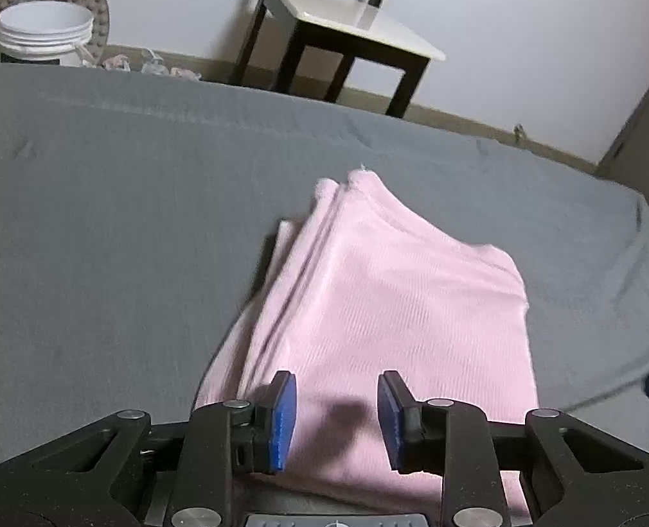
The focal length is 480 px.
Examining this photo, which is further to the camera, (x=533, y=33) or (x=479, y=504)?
(x=533, y=33)

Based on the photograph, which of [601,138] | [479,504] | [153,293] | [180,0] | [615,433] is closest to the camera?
[479,504]

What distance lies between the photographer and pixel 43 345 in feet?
0.578

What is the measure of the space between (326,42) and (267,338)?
3.242 ft

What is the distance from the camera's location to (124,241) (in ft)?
0.771

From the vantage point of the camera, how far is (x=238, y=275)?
248 millimetres

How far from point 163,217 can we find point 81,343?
94 millimetres

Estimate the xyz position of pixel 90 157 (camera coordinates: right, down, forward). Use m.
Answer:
(-0.143, -0.065, 0.270)

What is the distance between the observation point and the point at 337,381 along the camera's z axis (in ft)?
0.637

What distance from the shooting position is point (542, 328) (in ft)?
1.029

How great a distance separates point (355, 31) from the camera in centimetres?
104.4

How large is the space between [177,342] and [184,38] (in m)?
1.442

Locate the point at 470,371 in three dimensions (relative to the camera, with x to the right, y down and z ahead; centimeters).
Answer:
(6.6, 4.9, 21.0)

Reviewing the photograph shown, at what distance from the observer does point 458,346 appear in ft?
0.717

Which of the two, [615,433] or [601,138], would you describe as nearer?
[615,433]

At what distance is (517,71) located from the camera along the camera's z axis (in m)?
1.779

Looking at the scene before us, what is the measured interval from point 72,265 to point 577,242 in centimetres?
44.4

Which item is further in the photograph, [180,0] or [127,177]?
[180,0]

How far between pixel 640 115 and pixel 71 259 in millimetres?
2614

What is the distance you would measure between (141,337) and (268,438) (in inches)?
4.60

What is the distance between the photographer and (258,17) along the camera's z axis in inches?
50.74

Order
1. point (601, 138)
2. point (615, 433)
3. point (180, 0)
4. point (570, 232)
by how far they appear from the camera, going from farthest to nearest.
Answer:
point (601, 138) → point (180, 0) → point (570, 232) → point (615, 433)

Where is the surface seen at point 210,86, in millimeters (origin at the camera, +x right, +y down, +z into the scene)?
(-97, -150, 387)
